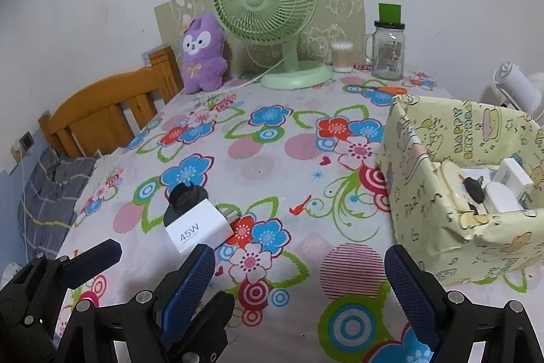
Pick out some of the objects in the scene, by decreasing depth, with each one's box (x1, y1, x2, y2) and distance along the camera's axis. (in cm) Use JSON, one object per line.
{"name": "purple plush toy", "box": [181, 12, 227, 94], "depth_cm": 51.8}
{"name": "cotton swab container", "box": [331, 41, 354, 73], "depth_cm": 51.7}
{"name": "glass mason jar", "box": [364, 21, 405, 81], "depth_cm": 46.4}
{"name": "white power adapter", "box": [164, 184, 238, 253], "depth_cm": 21.8}
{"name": "small white box", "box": [165, 199, 233, 253], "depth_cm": 21.3}

